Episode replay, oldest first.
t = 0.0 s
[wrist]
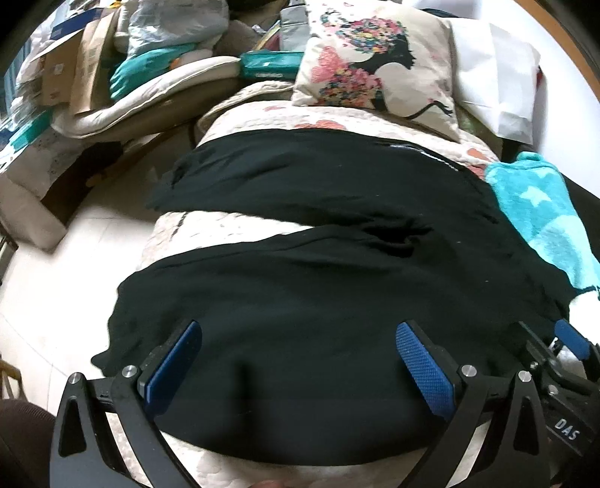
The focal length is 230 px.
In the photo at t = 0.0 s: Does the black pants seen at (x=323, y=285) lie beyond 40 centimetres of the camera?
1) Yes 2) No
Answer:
2) No
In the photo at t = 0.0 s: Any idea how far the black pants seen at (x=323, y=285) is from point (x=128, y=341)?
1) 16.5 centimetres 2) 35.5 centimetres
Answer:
1) 16.5 centimetres
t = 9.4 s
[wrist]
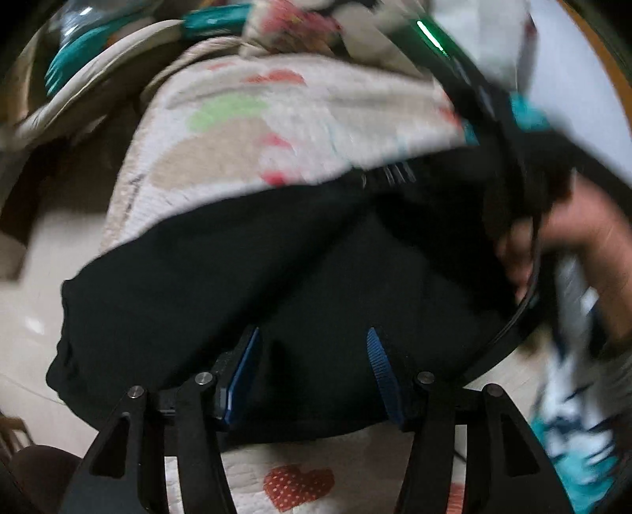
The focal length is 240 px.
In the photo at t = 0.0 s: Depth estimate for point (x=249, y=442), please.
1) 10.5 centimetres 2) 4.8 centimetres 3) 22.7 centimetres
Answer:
1) 10.5 centimetres
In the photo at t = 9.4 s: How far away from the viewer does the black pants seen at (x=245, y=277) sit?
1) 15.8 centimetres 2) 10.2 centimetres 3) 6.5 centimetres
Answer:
1) 15.8 centimetres
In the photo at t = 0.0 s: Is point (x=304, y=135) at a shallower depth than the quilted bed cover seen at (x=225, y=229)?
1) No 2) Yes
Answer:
1) No
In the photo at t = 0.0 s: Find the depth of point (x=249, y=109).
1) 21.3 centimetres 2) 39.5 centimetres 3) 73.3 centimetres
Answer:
2) 39.5 centimetres
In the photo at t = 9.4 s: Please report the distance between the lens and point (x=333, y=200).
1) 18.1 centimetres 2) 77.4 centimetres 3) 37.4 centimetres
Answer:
1) 18.1 centimetres
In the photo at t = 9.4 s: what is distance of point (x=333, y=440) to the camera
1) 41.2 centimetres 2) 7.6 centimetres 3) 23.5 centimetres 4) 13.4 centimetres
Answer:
4) 13.4 centimetres
